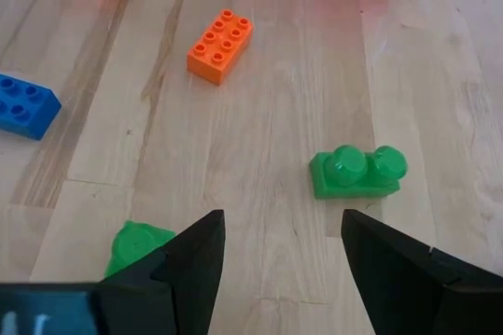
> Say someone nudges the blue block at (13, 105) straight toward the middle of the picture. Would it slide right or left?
right
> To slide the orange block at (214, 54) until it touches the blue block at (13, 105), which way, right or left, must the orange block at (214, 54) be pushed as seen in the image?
left
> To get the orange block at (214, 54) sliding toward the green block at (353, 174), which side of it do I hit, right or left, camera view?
left
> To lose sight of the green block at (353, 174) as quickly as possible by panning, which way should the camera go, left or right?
left
